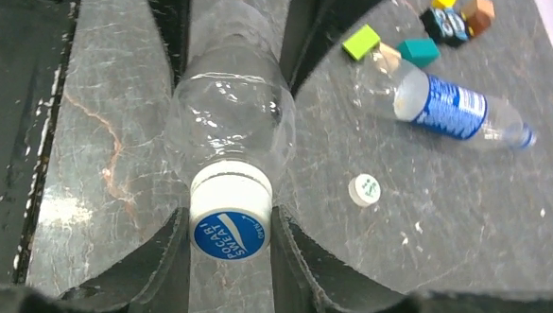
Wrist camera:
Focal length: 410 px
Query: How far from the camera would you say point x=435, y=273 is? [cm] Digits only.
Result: 41.3
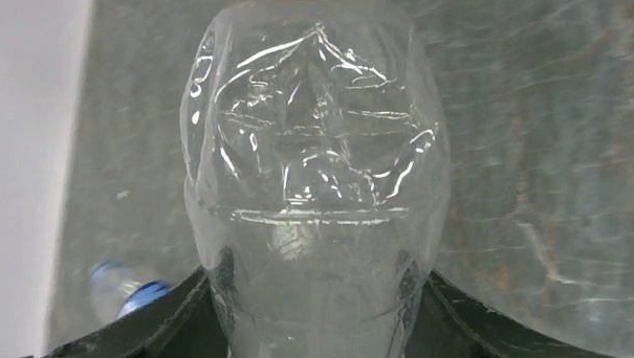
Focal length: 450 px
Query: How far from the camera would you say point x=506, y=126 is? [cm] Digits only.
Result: 25.2
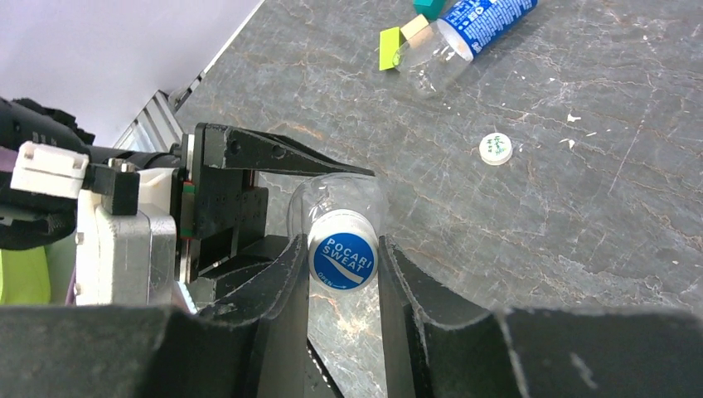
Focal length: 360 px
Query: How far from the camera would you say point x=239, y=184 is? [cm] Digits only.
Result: 22.3
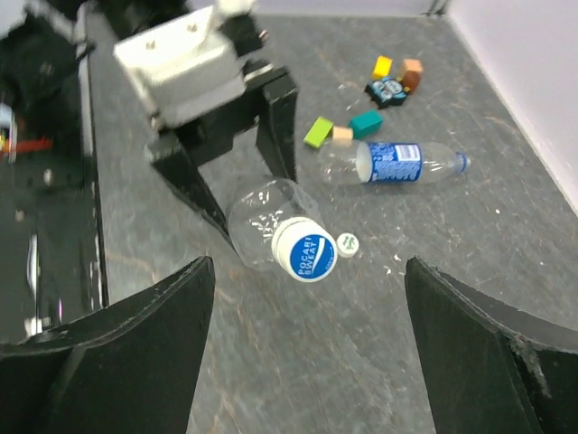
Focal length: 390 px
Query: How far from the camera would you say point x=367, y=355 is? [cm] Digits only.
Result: 44.4
